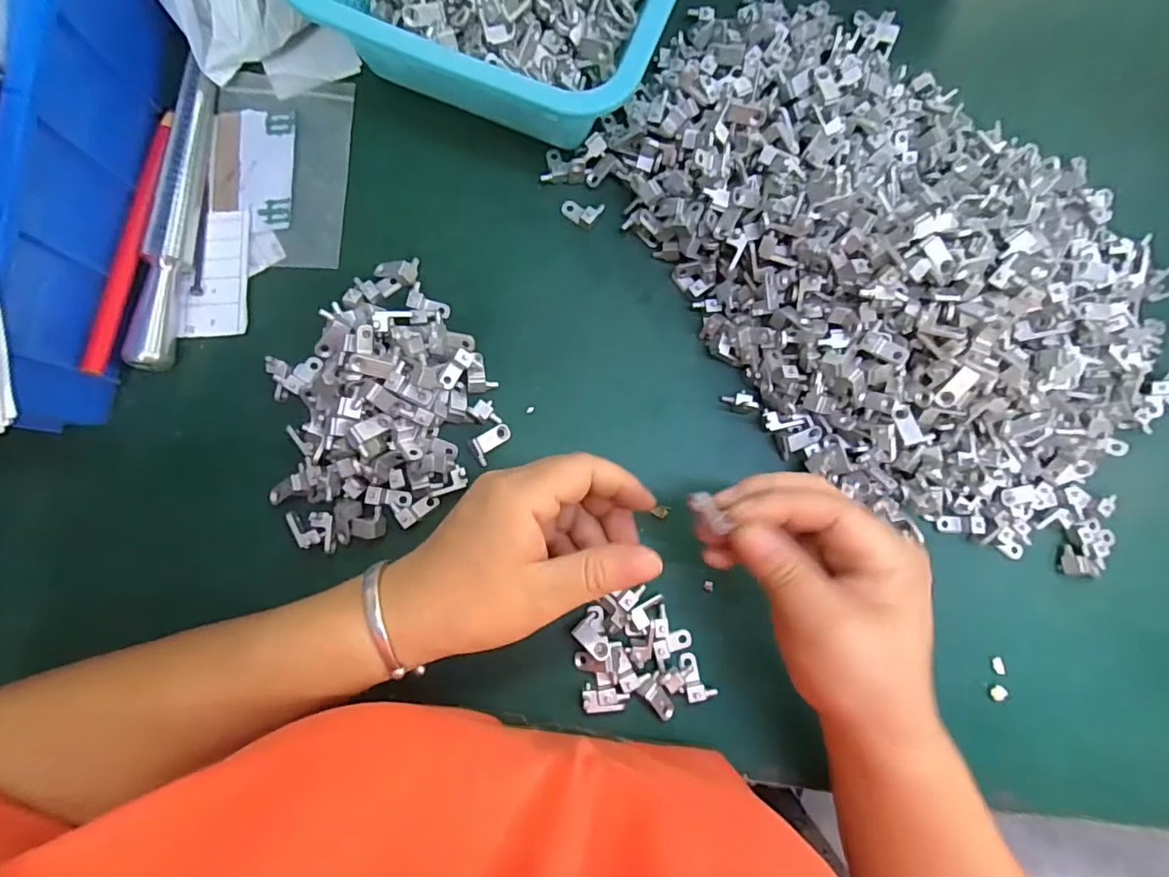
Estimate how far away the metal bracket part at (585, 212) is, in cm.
32.4
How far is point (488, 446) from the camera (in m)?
0.296
